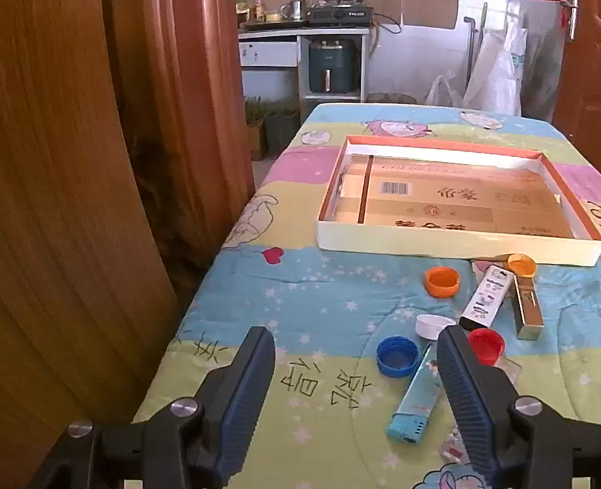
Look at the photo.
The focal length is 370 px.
### Pick the farther one: the shallow cardboard tray near <457, 249> or the kitchen counter near <333, 35>.
A. the shallow cardboard tray
B. the kitchen counter
B

### What is the distance between the camera and pixel <474, 189>?
A. 0.43 m
B. 0.78 m
A

### Let me know whether the light blue lighter near <415, 396> is farther from the camera than 0.3 m.
A. No
B. Yes
A

### Along the viewing direction, how far away is pixel <485, 354>?
A. 0.24 m
B. 0.16 m
A

### Please give distance of the shallow cardboard tray near <457, 249> from the kitchen counter near <333, 35>.
A. 0.95 m
B. 1.72 m
B

### Work out how far the blue cap near <395, 354> is from pixel <528, 110>.
A. 1.80 m
B. 0.44 m
C. 3.62 m
D. 0.89 m
A

### Report the depth value at the white box near <486, 302>.
A. 0.27 m
B. 0.14 m
A

### What's the distance from my viewpoint to the blue cap near <395, 354>?
A. 0.25 m
B. 0.42 m
C. 0.68 m
D. 1.12 m
A

